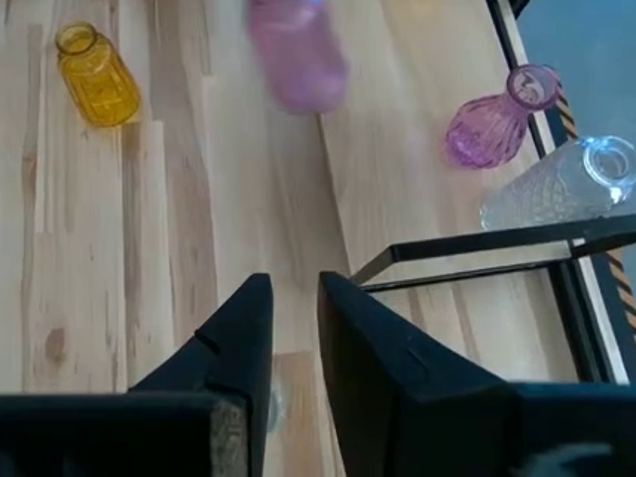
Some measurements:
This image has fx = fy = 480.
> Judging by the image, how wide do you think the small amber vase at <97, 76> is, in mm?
around 55 mm
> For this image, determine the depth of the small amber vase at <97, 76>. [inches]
around 17.3 in
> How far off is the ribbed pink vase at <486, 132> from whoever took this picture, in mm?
around 393 mm
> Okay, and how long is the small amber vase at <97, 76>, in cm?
around 10.9 cm
